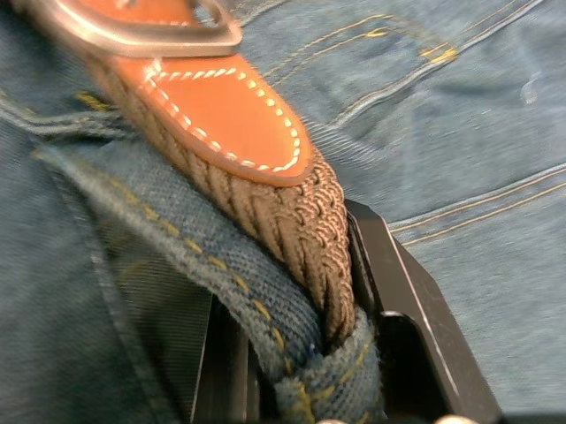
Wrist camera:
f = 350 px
Estimate the distance between the camera and the buckle at (133, 26). Report lengths in inches. Use a full sentence.

The camera's distance to the buckle at (133, 26) comes out to 2.6 in.

Estimate the distance between the camera and the point at (168, 154). Report lengths in inches. Use a full sentence.

The camera's distance to the point at (168, 154) comes out to 2.5 in.

Estimate the distance between the camera and the point at (88, 280). Report lengths in inches. Use a full sentence.

The camera's distance to the point at (88, 280) comes out to 3.4 in.

Estimate the distance between the camera and the point at (203, 249). Report lengths in inches. Use a full sentence.

The camera's distance to the point at (203, 249) comes out to 2.3 in.

Estimate the distance between the camera and the point at (173, 79). Report lengths in inches. Use a full sentence.

The camera's distance to the point at (173, 79) comes out to 2.6 in.

Estimate the distance between the camera and the point at (504, 382). Report lengths in inches. Use a full sentence.

The camera's distance to the point at (504, 382) comes out to 3.8 in.

how far between the point at (203, 249) and the buckle at (133, 26)
Report lengths in inches. Use a full sentence.

The Euclidean distance from the point at (203, 249) to the buckle at (133, 26) measures 1.8 in.

Distance of the point at (271, 211) from the lens? Report lengths in inches. Use a full sentence.

Seen from the camera, the point at (271, 211) lies at a depth of 2.4 in.

